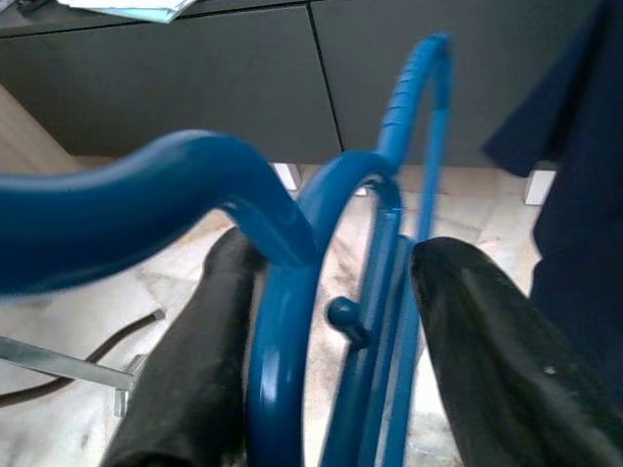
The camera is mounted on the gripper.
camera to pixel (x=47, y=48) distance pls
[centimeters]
roughly 78.0 centimeters
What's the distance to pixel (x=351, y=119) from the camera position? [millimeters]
roughly 709 millimeters
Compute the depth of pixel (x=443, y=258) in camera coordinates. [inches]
roughly 3.3 inches
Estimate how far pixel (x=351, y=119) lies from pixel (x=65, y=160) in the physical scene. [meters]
roughly 0.782 meters
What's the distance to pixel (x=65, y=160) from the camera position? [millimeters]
roughly 1055 millimeters
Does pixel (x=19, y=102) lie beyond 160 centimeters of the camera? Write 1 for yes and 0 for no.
0
